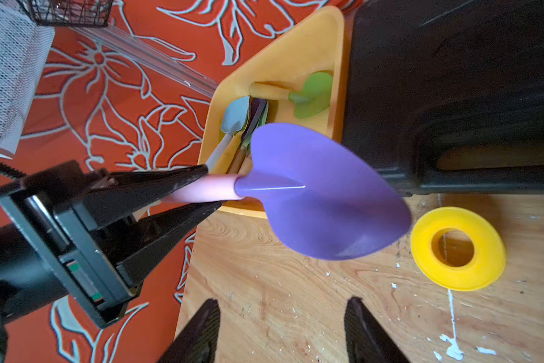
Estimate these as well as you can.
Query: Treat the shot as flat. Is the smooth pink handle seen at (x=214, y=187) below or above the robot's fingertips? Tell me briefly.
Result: The smooth pink handle seen at (x=214, y=187) appears above the robot's fingertips in the shot.
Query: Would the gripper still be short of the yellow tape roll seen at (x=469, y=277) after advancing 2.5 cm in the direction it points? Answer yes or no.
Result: Yes
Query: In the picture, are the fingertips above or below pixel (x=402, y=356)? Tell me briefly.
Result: In the picture, the fingertips are above pixel (x=402, y=356).
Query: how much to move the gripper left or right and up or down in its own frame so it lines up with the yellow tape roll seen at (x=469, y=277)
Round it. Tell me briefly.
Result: You'd move 13 cm right and 4 cm down.
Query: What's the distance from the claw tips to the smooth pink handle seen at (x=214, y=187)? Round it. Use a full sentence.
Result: The straight-line distance between the gripper tips and the smooth pink handle seen at (x=214, y=187) is 10 cm.
